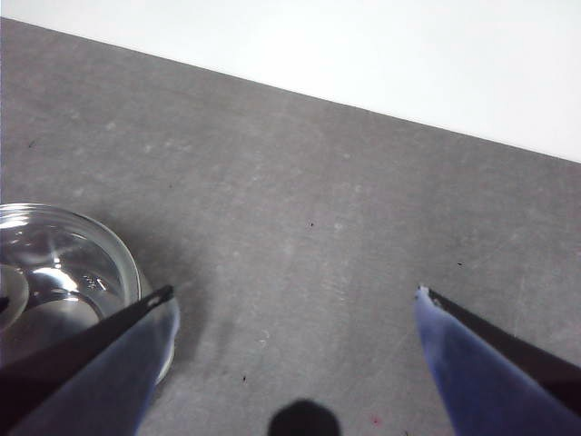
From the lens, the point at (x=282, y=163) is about 671 millimetres away.
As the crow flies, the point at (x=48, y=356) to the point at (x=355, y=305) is 489 millimetres.
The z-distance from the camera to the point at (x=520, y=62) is 638 millimetres.
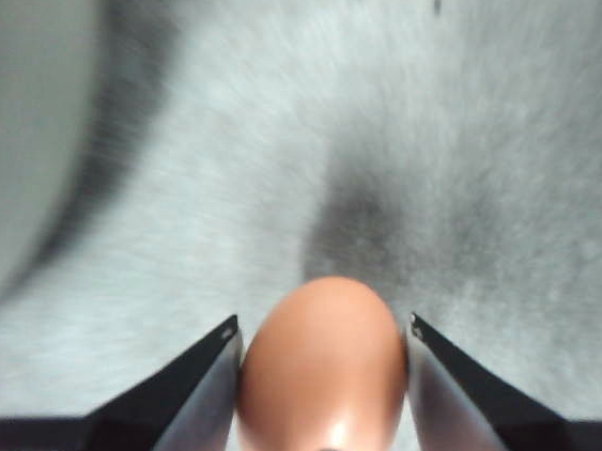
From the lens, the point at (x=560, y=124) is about 144 millimetres away.
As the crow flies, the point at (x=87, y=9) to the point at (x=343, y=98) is 78 millimetres.
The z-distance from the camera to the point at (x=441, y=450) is 98 millimetres.
